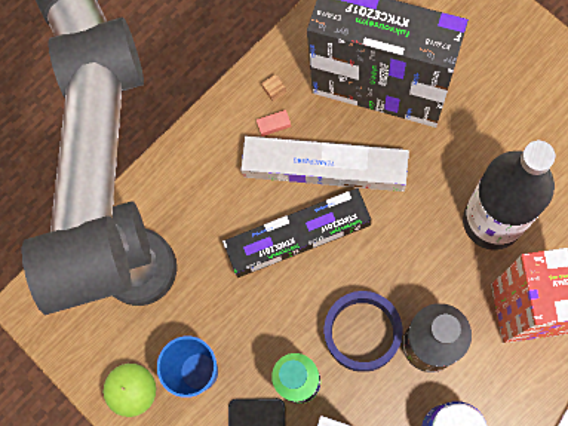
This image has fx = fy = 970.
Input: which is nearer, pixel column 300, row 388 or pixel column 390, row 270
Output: I'd say pixel column 300, row 388.
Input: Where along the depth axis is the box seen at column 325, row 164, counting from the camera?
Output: The box seen at column 325, row 164 sits about 122.4 cm away.
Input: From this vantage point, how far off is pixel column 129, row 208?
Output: Its depth is about 104.6 cm.
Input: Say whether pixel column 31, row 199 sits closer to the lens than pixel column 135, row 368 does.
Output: No.
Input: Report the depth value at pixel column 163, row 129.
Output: Maybe 227.1 cm.
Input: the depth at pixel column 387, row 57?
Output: The depth is 108.2 cm.
